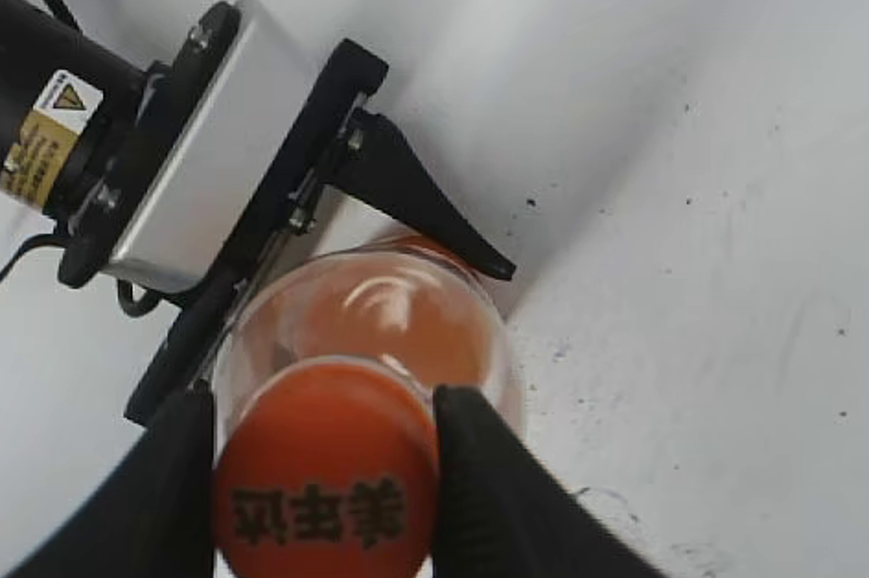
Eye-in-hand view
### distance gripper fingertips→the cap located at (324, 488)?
~1.8 cm

